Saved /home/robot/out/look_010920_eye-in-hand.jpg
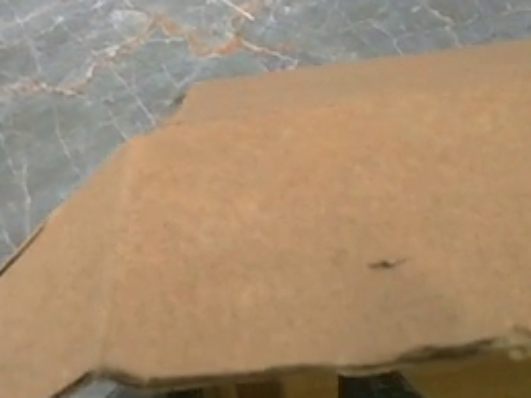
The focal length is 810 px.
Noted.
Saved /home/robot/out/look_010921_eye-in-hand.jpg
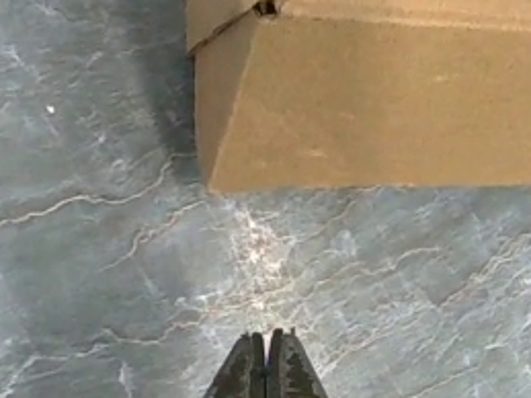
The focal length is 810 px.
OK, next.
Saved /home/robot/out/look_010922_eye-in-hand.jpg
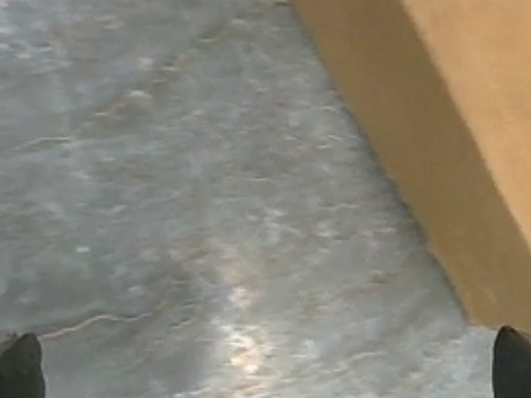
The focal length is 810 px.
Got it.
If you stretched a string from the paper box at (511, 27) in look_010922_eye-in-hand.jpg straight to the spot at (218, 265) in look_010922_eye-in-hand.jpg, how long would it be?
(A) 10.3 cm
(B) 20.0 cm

(A)

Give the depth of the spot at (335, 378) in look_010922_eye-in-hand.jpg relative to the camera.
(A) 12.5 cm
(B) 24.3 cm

(B)

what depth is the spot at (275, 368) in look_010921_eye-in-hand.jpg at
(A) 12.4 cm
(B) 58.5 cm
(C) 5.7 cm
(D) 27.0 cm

(A)

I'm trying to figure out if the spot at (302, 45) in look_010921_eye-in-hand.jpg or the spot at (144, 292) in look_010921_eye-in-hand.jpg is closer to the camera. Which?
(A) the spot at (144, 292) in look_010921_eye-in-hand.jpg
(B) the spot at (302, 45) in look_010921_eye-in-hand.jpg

(B)

